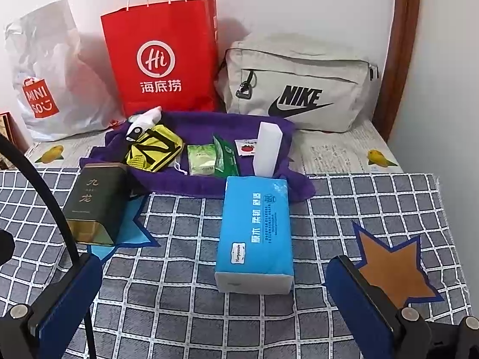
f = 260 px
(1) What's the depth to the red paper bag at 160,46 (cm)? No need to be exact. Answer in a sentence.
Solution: From the lens, the red paper bag at 160,46 is about 48 centimetres away.
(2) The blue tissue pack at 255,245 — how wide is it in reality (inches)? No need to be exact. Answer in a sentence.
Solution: In reality, the blue tissue pack at 255,245 is 3 inches wide.
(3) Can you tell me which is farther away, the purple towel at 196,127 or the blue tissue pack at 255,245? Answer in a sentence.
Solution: Comparing how far the purple towel at 196,127 and the blue tissue pack at 255,245 are from the camera, the farther is the purple towel.
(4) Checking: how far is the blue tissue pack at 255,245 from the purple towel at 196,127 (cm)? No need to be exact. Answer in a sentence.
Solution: Measured in 3D, the distance from the blue tissue pack at 255,245 to the purple towel at 196,127 is 35 centimetres.
